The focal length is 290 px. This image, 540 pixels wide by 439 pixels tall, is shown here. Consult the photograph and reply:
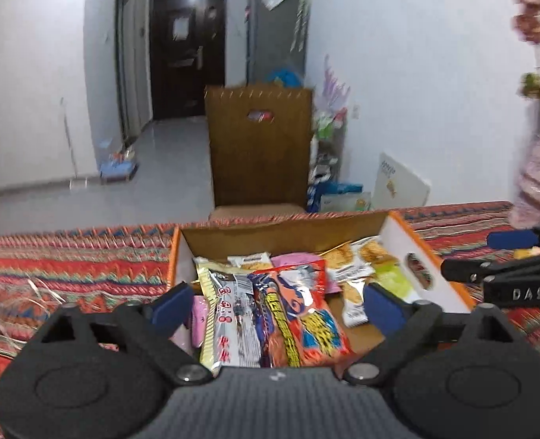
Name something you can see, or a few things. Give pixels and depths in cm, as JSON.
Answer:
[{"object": "open cardboard box", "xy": [276, 228], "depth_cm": 41.8}, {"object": "silver-yellow packet", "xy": [225, 318], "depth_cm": 29.5}, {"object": "red-orange packet", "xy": [304, 314], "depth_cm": 30.5}]

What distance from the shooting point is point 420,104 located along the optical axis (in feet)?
3.511

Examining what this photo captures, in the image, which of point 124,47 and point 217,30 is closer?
point 124,47

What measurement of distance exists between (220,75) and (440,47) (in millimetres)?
3861

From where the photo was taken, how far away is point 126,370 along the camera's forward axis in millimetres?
55

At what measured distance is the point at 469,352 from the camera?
0.184ft

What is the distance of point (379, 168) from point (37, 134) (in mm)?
2825

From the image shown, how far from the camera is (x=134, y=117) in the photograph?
346.0 cm

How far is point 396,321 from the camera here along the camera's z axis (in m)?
0.106

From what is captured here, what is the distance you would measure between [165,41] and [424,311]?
474.0cm

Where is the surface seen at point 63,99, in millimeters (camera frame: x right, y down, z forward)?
(-1788, -1019, 1917)

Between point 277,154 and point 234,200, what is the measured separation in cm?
23.6

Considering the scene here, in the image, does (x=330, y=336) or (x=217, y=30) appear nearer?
(x=330, y=336)

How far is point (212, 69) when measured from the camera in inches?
158.56

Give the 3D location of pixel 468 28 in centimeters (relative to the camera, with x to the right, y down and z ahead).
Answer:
(68.8, -66.2, 68.4)

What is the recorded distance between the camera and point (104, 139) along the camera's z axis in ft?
8.157

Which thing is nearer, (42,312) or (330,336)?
(330,336)

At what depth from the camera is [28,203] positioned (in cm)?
204.1
